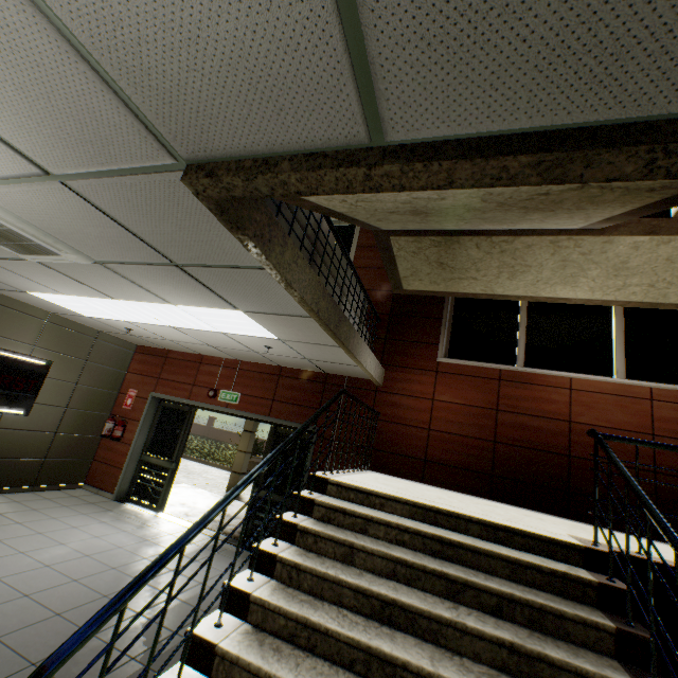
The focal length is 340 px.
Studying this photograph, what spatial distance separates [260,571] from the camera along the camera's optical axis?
2.62m

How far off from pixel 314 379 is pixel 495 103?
578 cm

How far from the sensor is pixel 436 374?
5922mm

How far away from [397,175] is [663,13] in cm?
78

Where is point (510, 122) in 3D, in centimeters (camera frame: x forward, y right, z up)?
(115, 58, 74)

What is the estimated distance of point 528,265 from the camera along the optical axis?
488cm

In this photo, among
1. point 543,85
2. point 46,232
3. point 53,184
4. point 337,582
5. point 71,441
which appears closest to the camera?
point 543,85

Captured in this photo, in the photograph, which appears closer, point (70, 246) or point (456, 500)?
point (70, 246)

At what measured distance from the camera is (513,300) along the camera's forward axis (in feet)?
19.5

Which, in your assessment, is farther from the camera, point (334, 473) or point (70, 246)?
point (334, 473)

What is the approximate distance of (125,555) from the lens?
476 cm

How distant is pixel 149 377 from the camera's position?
7.82m

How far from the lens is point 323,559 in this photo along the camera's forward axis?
2.70m

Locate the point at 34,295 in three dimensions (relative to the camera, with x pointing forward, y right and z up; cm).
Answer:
(531, -477, 69)

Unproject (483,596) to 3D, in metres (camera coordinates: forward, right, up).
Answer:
(2.40, 1.02, -1.83)

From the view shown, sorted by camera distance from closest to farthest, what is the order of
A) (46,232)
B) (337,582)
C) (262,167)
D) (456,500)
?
(262,167)
(337,582)
(46,232)
(456,500)

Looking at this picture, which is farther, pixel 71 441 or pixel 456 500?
pixel 71 441

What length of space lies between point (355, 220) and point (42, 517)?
6.66 meters

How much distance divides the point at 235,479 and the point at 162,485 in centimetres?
588

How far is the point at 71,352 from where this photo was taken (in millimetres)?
6875

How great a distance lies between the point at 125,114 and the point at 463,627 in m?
3.33

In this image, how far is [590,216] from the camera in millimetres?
2951

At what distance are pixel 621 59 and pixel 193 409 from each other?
26.3 feet
